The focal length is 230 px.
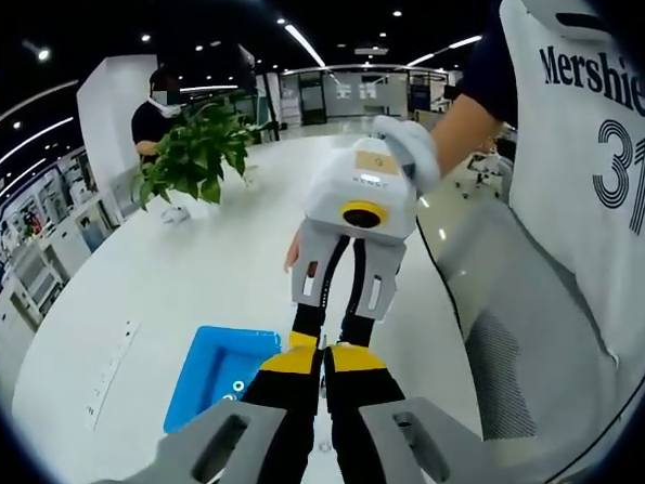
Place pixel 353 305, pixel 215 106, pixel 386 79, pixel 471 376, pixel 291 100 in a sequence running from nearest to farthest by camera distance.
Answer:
pixel 353 305
pixel 471 376
pixel 215 106
pixel 386 79
pixel 291 100

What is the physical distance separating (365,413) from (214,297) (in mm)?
405

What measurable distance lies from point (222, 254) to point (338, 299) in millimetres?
298

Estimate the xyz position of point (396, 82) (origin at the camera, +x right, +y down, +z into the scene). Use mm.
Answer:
(1996, -4308, 4869)

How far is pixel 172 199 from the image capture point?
619 mm

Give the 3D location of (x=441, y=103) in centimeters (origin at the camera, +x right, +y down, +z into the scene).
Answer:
(280.6, -326.9, 413.2)

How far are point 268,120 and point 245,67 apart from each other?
514 millimetres

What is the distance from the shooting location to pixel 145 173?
0.50m

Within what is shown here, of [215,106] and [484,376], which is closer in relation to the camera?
[484,376]

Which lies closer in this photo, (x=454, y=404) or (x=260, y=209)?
(x=454, y=404)

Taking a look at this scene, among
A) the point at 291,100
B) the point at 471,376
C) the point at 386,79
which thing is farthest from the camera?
the point at 291,100

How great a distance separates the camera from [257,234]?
556 millimetres

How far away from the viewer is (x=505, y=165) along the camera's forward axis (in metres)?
1.67

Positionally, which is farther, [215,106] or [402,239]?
[215,106]

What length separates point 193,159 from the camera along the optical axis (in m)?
0.48

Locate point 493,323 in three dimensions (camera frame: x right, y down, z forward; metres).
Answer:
(0.263, 0.123, 0.262)

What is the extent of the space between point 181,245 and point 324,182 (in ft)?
1.92

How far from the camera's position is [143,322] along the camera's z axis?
336 mm

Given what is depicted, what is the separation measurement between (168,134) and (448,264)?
820mm

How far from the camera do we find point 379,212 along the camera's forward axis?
128 mm

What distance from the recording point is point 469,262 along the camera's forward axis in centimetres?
34.5

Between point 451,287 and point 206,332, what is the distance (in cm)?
41.6

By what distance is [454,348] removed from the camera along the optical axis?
0.26 metres
